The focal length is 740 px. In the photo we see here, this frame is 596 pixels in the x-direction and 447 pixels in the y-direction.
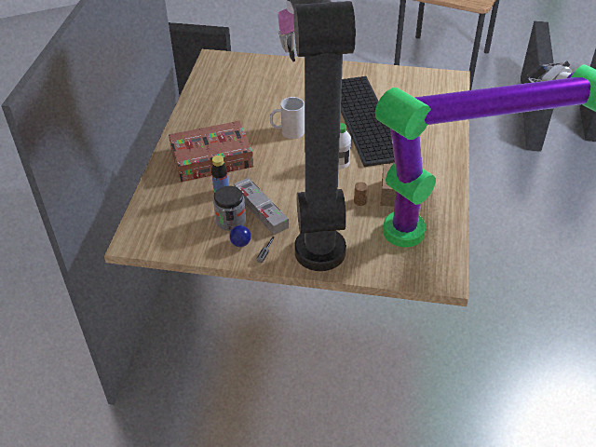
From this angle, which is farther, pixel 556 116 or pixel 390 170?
pixel 556 116

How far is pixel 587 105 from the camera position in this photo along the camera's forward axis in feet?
5.78

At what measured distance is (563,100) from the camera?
1.72 meters

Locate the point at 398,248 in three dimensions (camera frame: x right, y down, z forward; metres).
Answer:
(0.262, 0.065, 1.945)

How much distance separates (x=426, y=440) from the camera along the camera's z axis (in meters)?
2.37

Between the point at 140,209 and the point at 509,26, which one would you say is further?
the point at 509,26

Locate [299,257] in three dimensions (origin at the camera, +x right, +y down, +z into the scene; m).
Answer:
(0.004, 0.086, 1.889)

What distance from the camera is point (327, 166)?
1.68 metres

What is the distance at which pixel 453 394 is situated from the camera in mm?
2490

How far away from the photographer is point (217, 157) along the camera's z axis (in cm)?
201.3

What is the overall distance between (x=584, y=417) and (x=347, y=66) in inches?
55.26

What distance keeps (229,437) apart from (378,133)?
3.526 feet

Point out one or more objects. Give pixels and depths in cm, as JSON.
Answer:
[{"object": "cylinder", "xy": [360, 194], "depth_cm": 202.7}, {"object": "keyboard", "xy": [365, 123], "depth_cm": 229.2}]

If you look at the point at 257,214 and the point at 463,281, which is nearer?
the point at 463,281

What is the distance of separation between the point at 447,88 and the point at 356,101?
0.32 m

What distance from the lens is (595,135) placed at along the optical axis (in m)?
3.39

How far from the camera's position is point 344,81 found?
8.046 ft

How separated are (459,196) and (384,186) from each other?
22.9 centimetres
